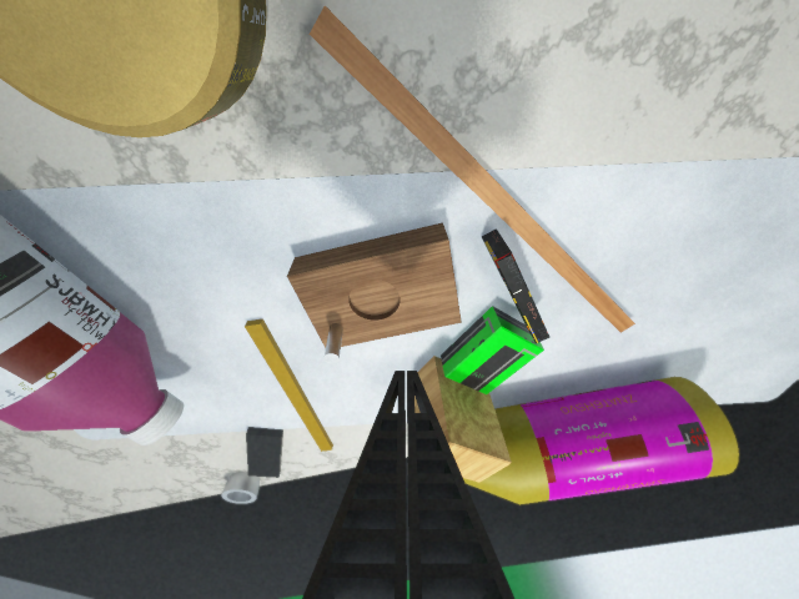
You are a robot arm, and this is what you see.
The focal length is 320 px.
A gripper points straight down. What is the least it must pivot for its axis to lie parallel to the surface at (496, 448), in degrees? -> 0
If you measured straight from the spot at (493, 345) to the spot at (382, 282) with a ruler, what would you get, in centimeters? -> 7.7
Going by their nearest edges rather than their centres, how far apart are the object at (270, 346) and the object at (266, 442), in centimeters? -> 2.3
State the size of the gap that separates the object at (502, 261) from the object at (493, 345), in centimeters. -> 0.4
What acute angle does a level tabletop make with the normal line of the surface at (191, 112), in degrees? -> 45
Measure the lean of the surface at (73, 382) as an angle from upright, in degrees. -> 41
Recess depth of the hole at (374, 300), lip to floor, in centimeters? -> 0.4
